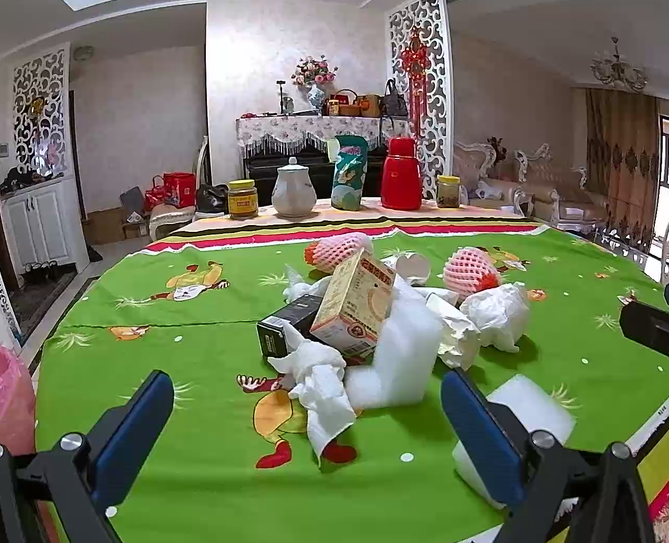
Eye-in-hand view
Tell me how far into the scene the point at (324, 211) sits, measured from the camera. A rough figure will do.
98cm.

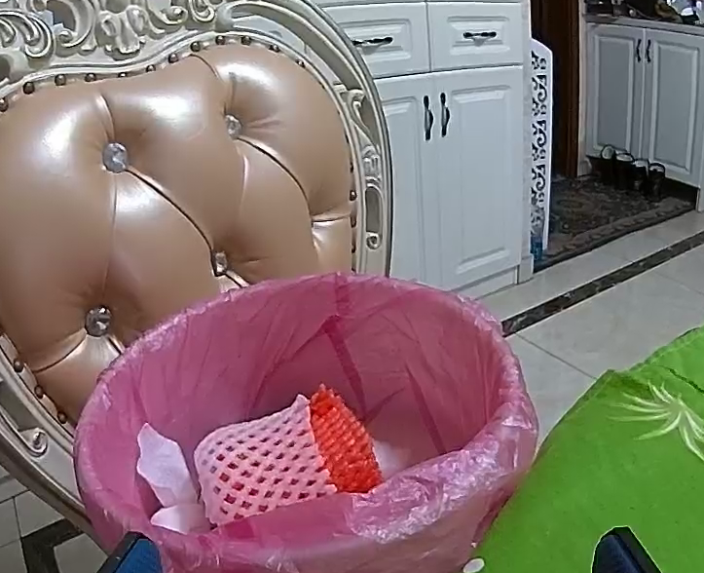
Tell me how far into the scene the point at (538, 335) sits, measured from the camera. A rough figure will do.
182cm.

